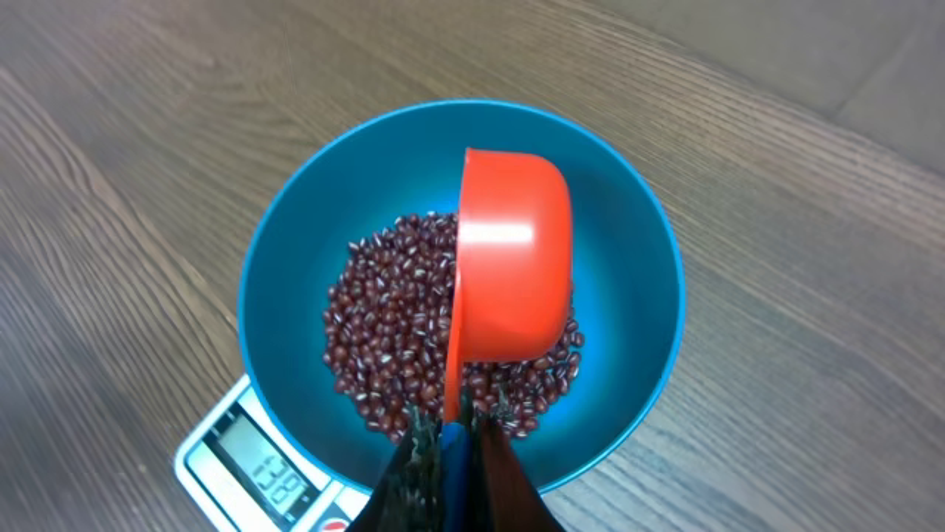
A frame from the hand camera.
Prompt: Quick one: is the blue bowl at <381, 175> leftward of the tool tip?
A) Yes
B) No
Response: A) Yes

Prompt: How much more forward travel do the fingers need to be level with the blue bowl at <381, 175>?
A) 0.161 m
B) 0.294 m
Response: A) 0.161 m

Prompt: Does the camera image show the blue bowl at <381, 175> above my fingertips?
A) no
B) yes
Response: B) yes

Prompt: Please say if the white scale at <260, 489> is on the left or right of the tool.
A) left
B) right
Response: A) left

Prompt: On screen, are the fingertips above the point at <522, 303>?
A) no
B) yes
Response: A) no

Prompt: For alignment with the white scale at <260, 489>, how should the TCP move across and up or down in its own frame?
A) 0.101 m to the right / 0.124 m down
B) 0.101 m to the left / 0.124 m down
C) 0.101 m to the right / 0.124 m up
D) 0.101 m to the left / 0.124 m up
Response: B) 0.101 m to the left / 0.124 m down

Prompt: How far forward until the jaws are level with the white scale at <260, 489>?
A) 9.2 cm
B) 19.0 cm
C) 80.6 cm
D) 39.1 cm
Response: A) 9.2 cm

